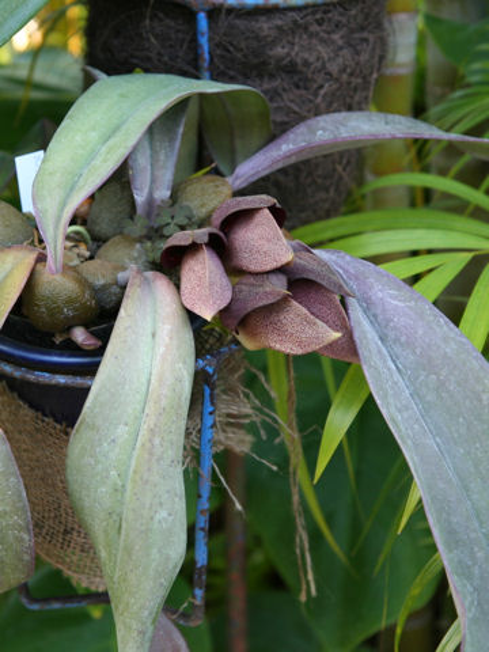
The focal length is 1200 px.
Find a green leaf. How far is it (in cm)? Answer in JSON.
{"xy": [117, 139], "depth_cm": 74.7}
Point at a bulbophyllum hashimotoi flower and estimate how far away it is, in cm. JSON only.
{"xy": [261, 281], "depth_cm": 74.5}
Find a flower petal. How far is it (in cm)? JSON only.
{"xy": [284, 329], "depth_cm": 73.1}
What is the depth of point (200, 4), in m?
0.893
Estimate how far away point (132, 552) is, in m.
0.679
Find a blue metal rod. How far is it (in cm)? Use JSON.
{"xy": [203, 45], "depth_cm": 91.1}
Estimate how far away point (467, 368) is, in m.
0.726
